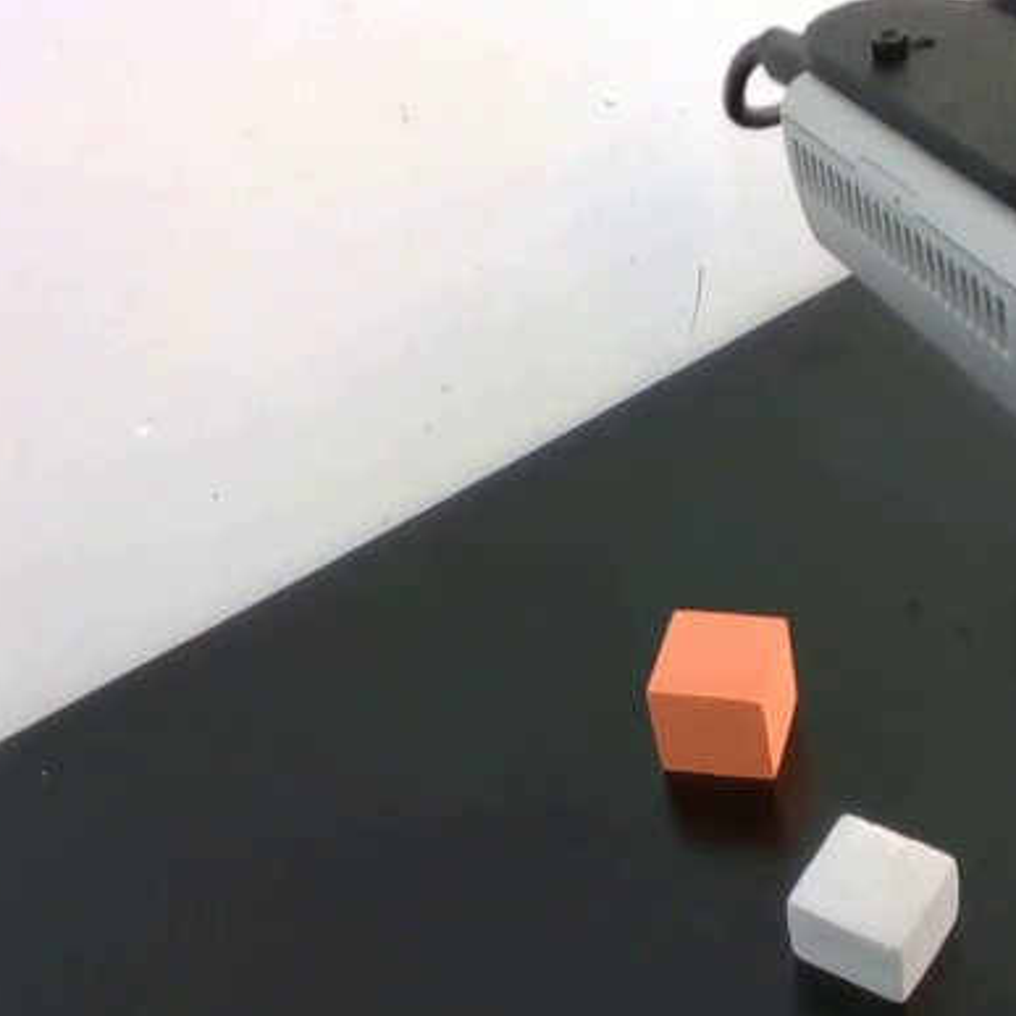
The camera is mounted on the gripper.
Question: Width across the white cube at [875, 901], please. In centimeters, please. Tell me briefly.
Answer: The white cube at [875, 901] has a width of 4.3 centimeters.

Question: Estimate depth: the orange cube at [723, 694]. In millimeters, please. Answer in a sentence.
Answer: The camera sees the orange cube at [723, 694] at a depth of 467 millimeters.

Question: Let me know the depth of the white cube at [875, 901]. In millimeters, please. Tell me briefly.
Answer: The white cube at [875, 901] sits 418 millimeters from the camera.

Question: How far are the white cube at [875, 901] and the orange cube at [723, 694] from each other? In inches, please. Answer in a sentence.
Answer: A string stretched from the white cube at [875, 901] to the orange cube at [723, 694] would measure 3.2 inches.

